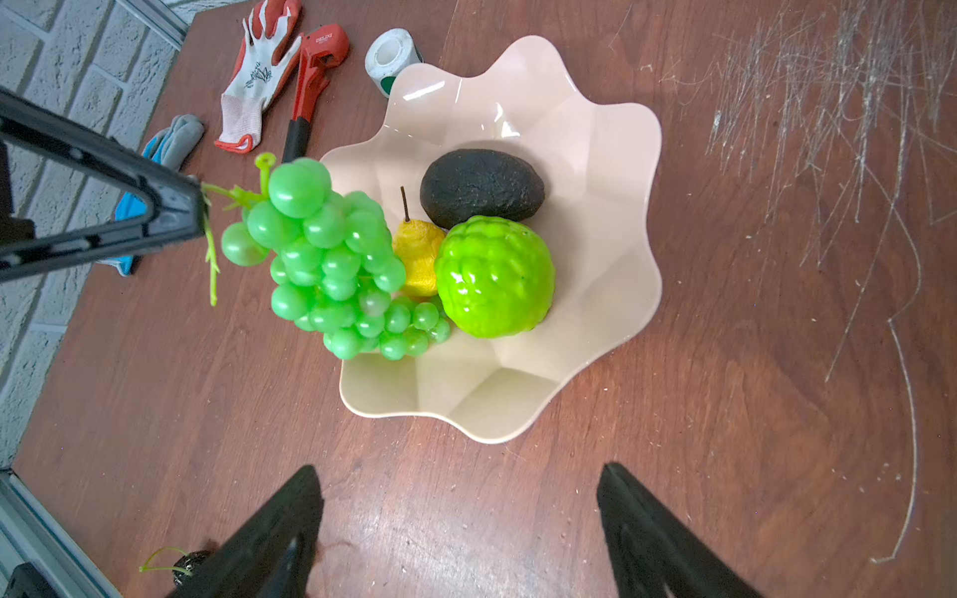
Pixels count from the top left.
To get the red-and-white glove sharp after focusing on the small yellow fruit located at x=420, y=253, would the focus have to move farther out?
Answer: yes
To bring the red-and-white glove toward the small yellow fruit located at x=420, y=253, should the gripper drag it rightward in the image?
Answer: yes
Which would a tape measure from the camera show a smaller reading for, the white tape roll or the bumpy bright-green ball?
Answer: the bumpy bright-green ball
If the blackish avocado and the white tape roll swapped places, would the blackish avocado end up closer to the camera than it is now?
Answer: no
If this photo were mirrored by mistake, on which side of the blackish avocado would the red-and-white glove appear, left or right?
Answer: right
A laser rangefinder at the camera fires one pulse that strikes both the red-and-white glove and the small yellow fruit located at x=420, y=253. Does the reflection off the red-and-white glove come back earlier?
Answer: no
